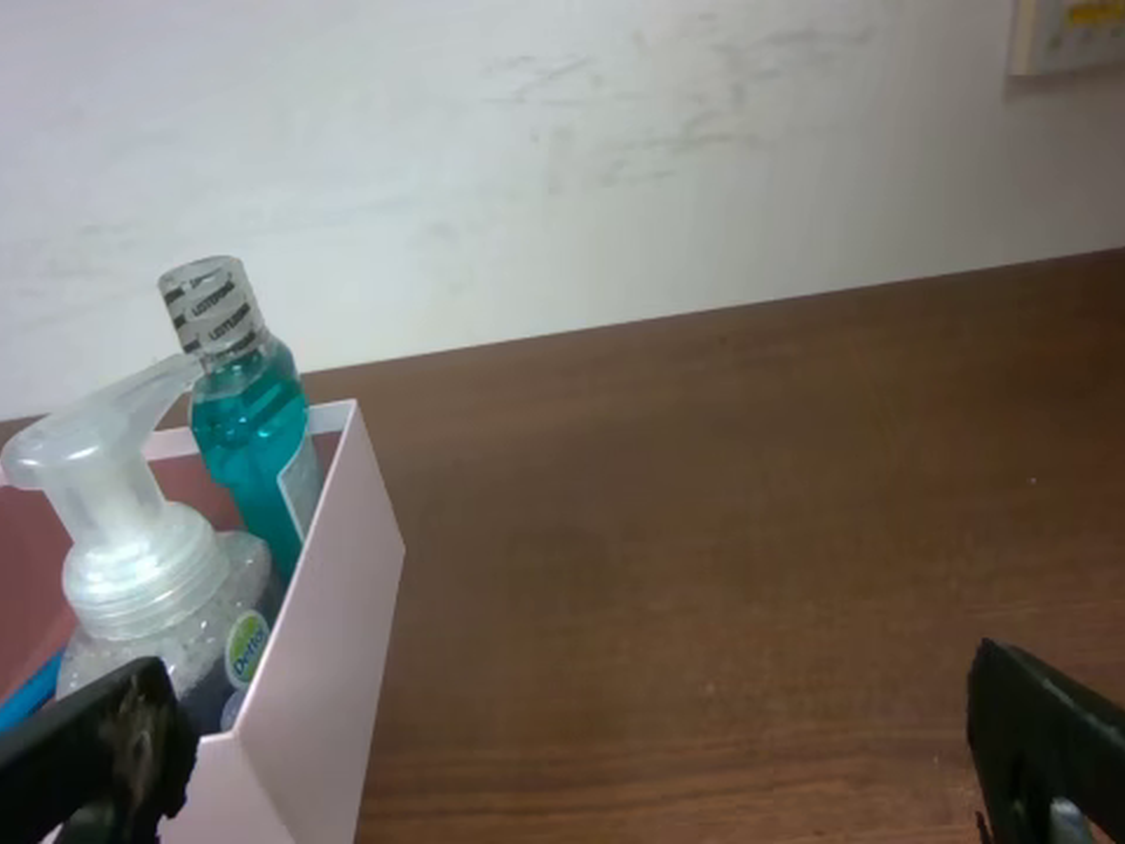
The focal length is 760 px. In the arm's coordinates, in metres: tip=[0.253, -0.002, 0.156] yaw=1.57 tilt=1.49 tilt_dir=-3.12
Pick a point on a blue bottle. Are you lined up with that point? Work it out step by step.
Blue bottle: pixel (249, 409)
Where the gripper would land, going straight down: below the image
Error right in the image ≈ -0.121 m
Error up in the image ≈ 0.187 m
Image right, in the arm's axes = (cos(yaw), sin(yaw)) = (cos(1.57), sin(1.57)) = (0.001, 1.000)
Image up, in the arm's axes = (-sin(yaw), cos(yaw)) = (-1.000, 0.001)
Move = error right * image right + error up * image up = -0.121 * (0.001, 1.000) + 0.187 * (-1.000, 0.001) = (-0.187, -0.121) m
Goal = tip + move = (0.253, -0.002) + (-0.187, -0.121) = (0.066, -0.123) m
Distance to move = sqrt((-0.187)^2 + (-0.121)^2) = 0.223 m
Lined up (within 0.02 m)? 0.223 >= 0.02, so no
